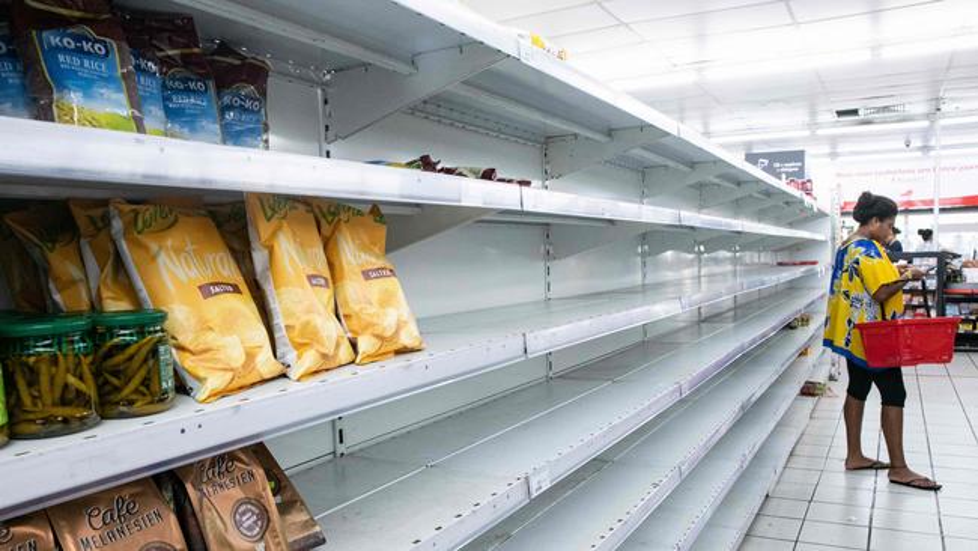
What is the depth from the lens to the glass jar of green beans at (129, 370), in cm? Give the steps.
Edge pixels: (133, 309), (133, 417)
Real span across the view ≈ 13.1 cm
Span in pixels = 417 - 309 = 108 px
Focal length ≈ 700 px
Depth = focal length * real span / span in pixels = 700 * 13.1 / 108 = 84.9 cm
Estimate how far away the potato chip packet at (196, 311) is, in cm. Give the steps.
Edge pixels: (150, 203), (242, 389)
Real span across the view ≈ 29.2 cm
Span in pixels = sqrt((242 - 150)^2 + (389 - 203)^2) = 208 px
Depth = focal length * real span / span in pixels = 700 * 29.2 / 208 = 98.3 cm
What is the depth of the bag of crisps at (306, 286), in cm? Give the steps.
Edge pixels: (266, 193), (319, 373)
Real span across the view ≈ 30.4 cm
Span in pixels = sqrt((319 - 266)^2 + (373 - 193)^2) = 188 px
Depth = focal length * real span / span in pixels = 700 * 30.4 / 188 = 113.2 cm
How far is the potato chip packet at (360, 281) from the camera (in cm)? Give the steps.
Edge pixels: (332, 201), (383, 359)
Real span across the view ≈ 31.0 cm
Span in pixels = sqrt((383 - 332)^2 + (359 - 201)^2) = 166 px
Depth = focal length * real span / span in pixels = 700 * 31.0 / 166 = 130.7 cm
